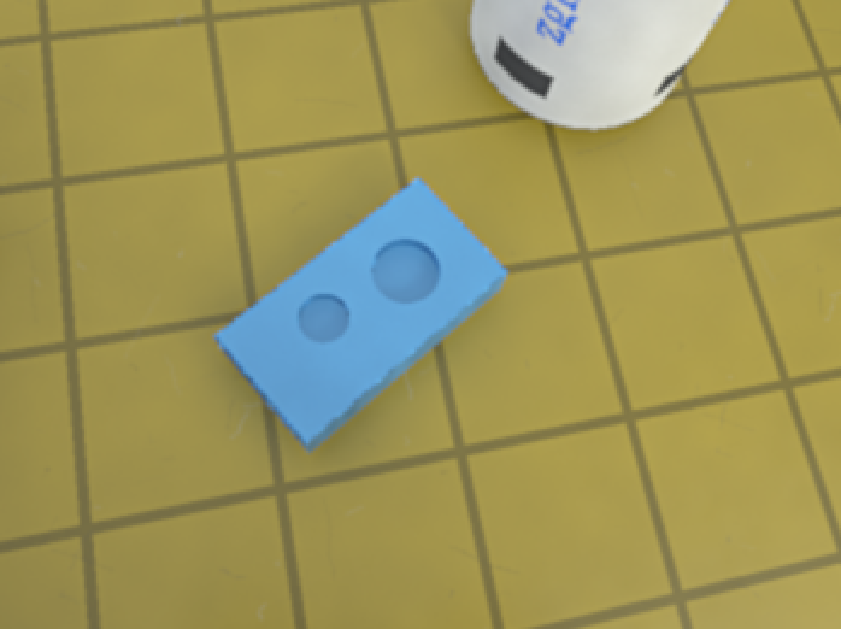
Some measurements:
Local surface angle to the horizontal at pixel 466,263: 0°
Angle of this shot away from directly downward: 17°
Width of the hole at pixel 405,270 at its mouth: 0.02 m
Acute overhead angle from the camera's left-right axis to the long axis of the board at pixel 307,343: 42°
